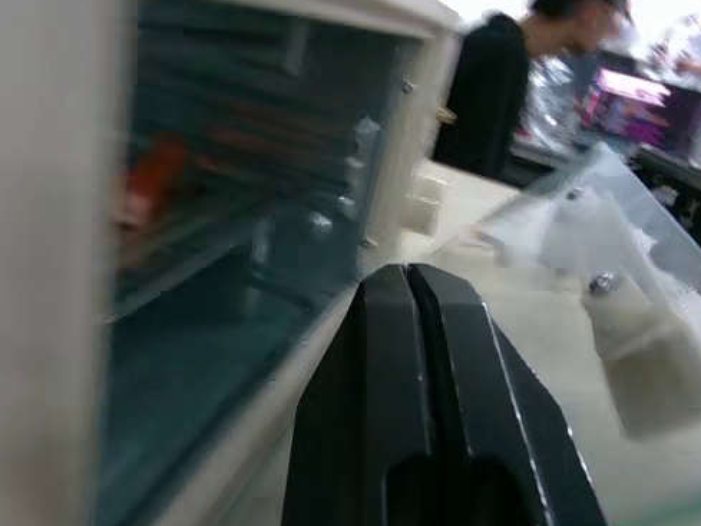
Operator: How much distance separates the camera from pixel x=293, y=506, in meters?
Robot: Approximately 0.063 meters.
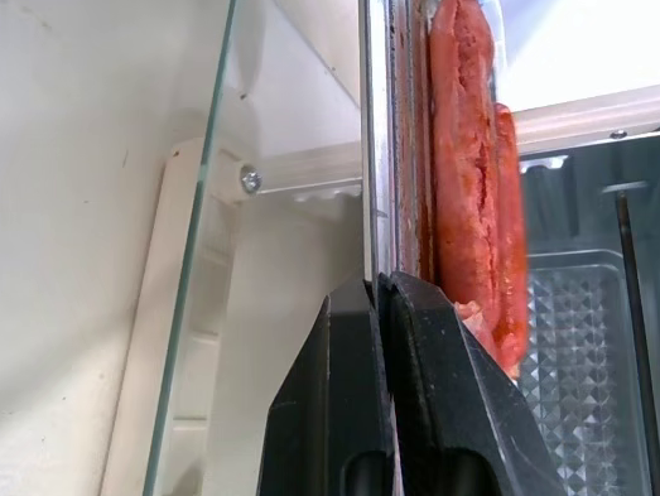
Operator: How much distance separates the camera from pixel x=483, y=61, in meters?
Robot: Approximately 0.134 meters.
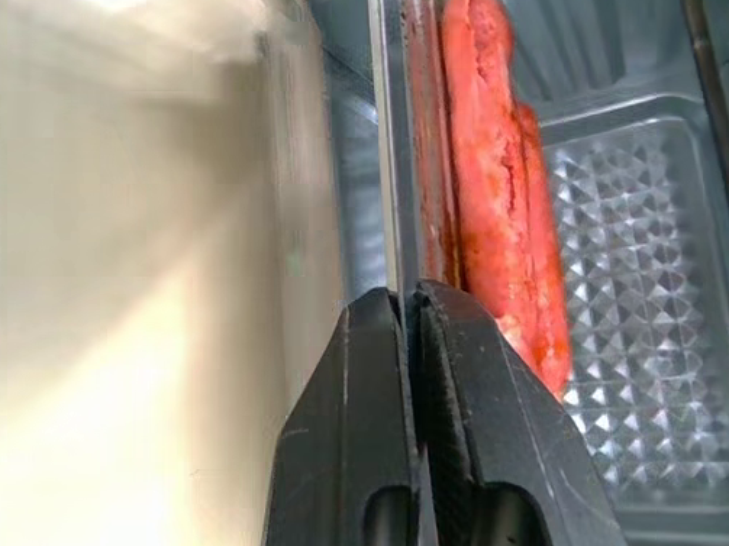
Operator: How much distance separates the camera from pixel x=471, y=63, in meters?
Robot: Approximately 0.131 meters.
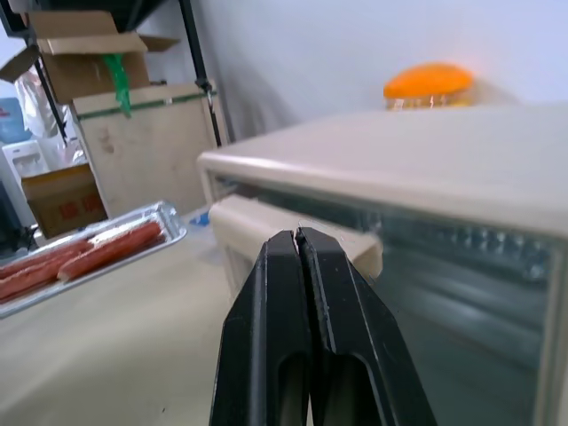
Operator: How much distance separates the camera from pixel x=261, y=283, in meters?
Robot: Approximately 0.070 meters.
